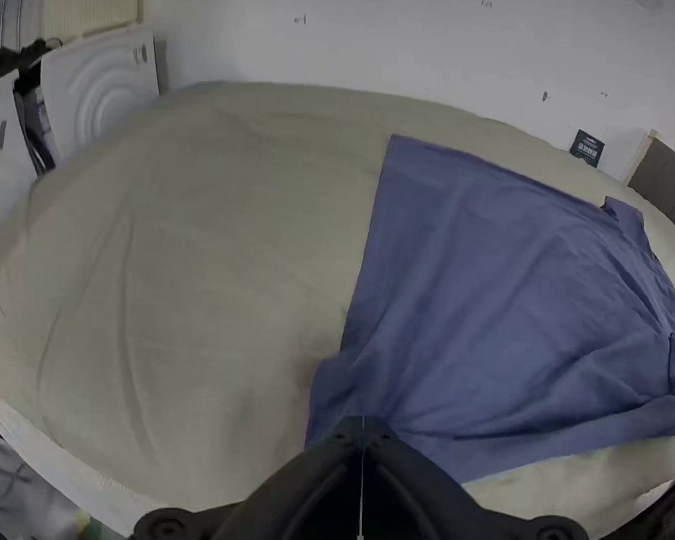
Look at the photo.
The z-distance from the camera to pixel [309, 378] is 17.6 cm.
Checking the shirt at [506, 306] against pixel [575, 132], the farther from the camera turns out to be pixel [575, 132].
Measured from the camera, pixel [171, 389] is 16.3 cm away.
The Euclidean distance from pixel [171, 389] to pixel [547, 331] measures 31.5 cm.
